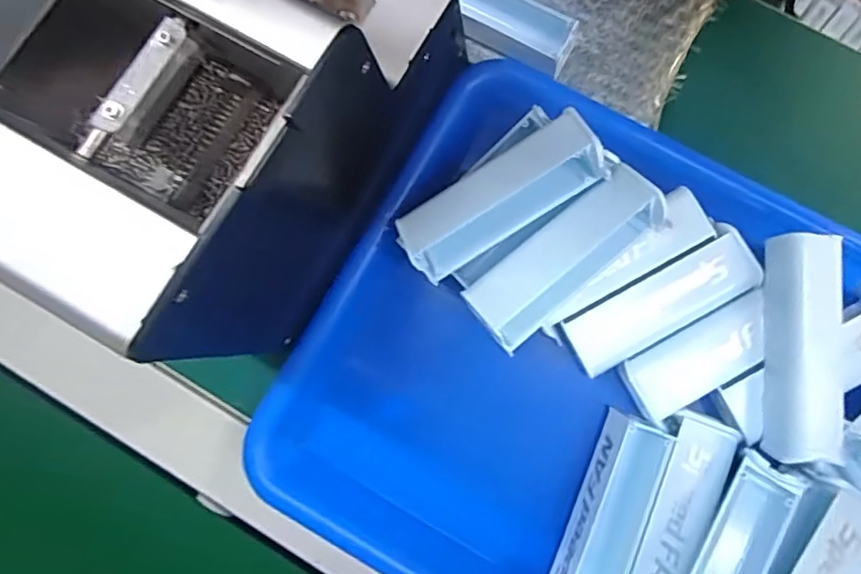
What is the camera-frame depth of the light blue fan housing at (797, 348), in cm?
26.8
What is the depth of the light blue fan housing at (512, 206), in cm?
27.6
